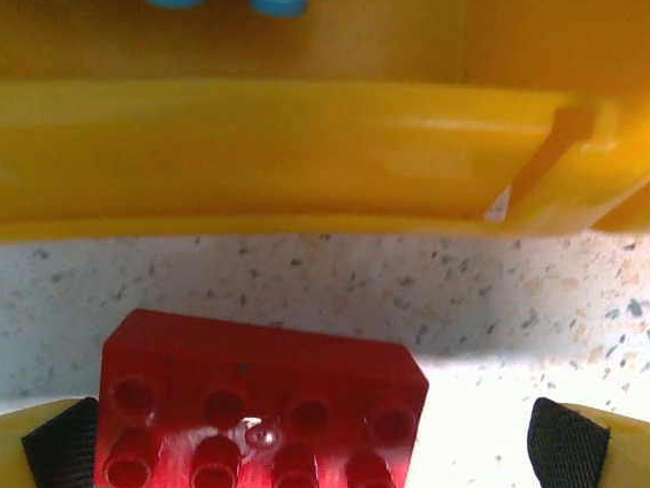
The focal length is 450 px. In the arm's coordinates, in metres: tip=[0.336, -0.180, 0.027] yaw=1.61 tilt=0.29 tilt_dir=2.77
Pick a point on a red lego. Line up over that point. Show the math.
Red lego: at (259, 412)
Where the gripper would land: (316, 425)
Gap right in the picture ~ -0.012 m
Gap up in the picture ~ 0.005 m
Picture right, in the arm's axes = (cos(yaw), sin(yaw)) = (cos(1.61), sin(1.61)) = (-0.039, 0.999)
Picture up, in the arm's axes = (-sin(yaw), cos(yaw)) = (-0.999, -0.039)
Move = gap right * picture right + gap up * picture up = -0.012 * (-0.039, 0.999) + 0.005 * (-0.999, -0.039) = (-0.005, -0.012) m
Target = tip + move = (0.336, -0.180) + (-0.005, -0.012) = (0.331, -0.192) m
Distance to move = sqrt((-0.005)**2 + (-0.012)**2) = 0.013 m
Lined up before moving (within 0.02 m)? 0.013 < 0.02, so yes
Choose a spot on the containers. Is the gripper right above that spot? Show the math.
Containers: at (289, 136)
Where the gripper would land: (316, 425)
Gap right in the picture ~ -0.006 m
Gap up in the picture ~ 0.056 m
Picture right, in the arm's axes = (cos(yaw), sin(yaw)) = (cos(1.61), sin(1.61)) = (-0.039, 0.999)
Picture up, in the arm's axes = (-sin(yaw), cos(yaw)) = (-0.999, -0.039)
Move = gap right * picture right + gap up * picture up = -0.006 * (-0.039, 0.999) + 0.056 * (-0.999, -0.039) = (-0.056, -0.008) m
Target = tip + move = (0.336, -0.180) + (-0.056, -0.008) = (0.280, -0.188) m
Distance to move = sqrt((-0.056)**2 + (-0.008)**2) = 0.057 m
Lined up (within 0.02 m)? 0.057 >= 0.02, so no
